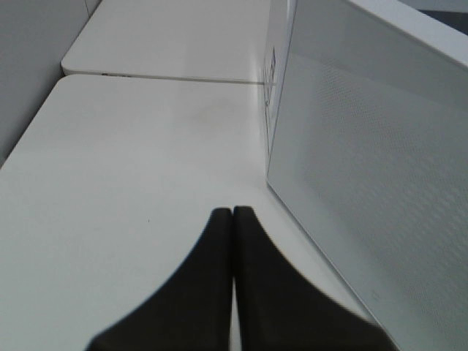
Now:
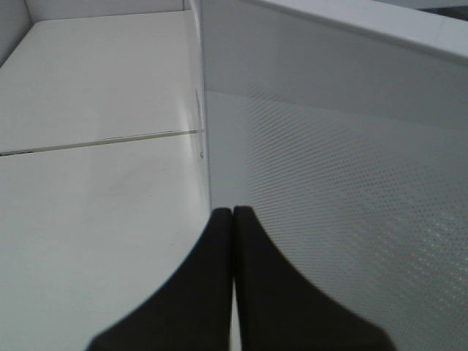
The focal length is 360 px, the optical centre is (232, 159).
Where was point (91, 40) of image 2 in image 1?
out of view
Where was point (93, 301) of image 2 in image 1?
[173, 194]
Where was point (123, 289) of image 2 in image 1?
[194, 191]
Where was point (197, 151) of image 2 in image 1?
[263, 101]
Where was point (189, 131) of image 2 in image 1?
[257, 83]
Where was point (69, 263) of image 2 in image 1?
[158, 165]
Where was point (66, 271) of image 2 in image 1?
[155, 170]
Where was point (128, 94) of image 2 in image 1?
[210, 41]
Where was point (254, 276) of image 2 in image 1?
on the gripper
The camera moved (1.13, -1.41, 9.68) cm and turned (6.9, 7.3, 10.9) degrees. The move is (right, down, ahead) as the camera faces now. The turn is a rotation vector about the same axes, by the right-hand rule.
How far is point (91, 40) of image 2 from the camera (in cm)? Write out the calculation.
Match in image 1: out of view, so can't triangulate
Estimated depth: about 86.2 cm
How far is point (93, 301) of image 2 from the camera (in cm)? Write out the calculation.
Match in image 1: (173, 194)
Lens distortion: small
Corrected for the turn = (173, 194) rotated by (-6.9, -7.3, -10.9) degrees = (135, 256)
Parallax in y = 256 - 301 = -45 px
Pixels from centre = 256 - 159 = 97 px
Depth = (focal length * move down - pixels from centre * move ahead) / parallax = (360 * (-1.41) - 97 * 9.68) / (-45) = (-507.6 - 938.96) / (-45) = -1446.56 / (-45) = 32.1 cm
